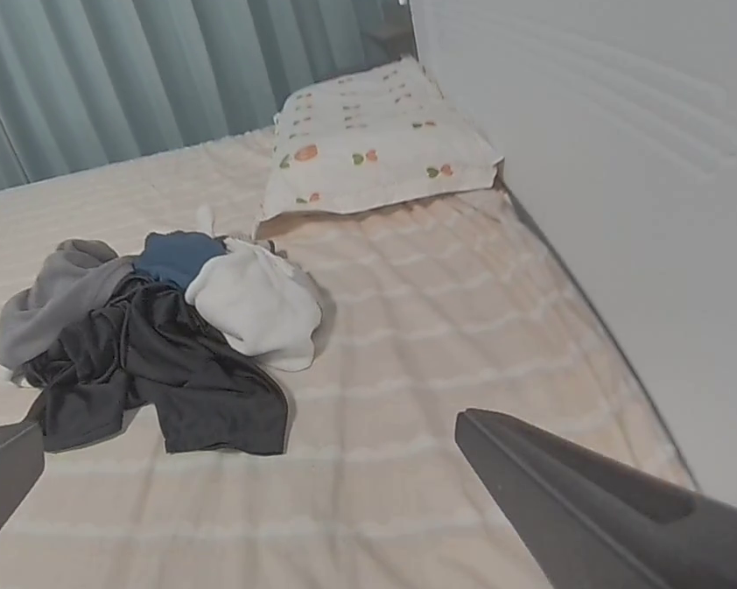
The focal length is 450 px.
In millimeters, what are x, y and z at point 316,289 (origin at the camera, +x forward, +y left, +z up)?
(645, 72, 6)

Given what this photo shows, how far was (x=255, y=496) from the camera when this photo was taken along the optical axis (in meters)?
0.416

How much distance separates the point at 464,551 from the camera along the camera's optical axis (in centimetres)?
36.3

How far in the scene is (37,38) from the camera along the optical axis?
1.237 metres

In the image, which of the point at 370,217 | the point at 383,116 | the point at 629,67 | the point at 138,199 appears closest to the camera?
the point at 629,67

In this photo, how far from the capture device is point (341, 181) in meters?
0.764

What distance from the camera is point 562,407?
457 mm

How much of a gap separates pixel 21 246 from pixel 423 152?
966 millimetres

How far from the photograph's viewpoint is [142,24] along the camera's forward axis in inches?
50.67

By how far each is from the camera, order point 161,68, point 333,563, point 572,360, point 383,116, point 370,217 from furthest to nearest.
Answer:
point 161,68 → point 383,116 → point 370,217 → point 572,360 → point 333,563

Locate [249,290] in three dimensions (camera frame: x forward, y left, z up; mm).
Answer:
(519, 136, 3)

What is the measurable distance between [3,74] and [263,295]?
1771mm

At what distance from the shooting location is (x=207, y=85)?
146.6 centimetres

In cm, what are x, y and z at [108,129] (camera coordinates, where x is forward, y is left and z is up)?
(152.1, 102.1, 64.4)

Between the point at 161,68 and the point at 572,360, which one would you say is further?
the point at 161,68

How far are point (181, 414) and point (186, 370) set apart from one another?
0.051m

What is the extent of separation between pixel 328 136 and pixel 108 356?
21.51 inches

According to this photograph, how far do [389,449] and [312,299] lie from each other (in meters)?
0.206

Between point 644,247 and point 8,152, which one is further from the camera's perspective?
point 8,152

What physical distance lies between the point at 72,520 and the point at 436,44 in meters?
1.066

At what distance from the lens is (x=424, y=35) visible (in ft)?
3.311

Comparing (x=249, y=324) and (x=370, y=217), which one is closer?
(x=249, y=324)

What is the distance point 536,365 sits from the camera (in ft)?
1.636
